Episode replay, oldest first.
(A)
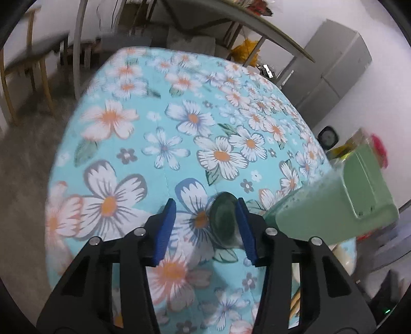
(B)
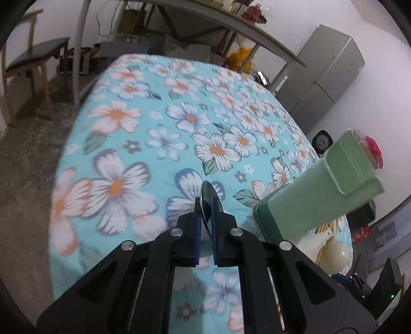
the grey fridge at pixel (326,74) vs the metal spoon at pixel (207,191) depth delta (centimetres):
108.9
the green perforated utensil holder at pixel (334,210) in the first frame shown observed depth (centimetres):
9.1
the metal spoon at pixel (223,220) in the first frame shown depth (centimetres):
11.9
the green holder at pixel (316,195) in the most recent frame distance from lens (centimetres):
11.5
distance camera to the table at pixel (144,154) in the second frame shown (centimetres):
15.2
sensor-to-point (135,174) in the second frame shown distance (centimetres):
13.4
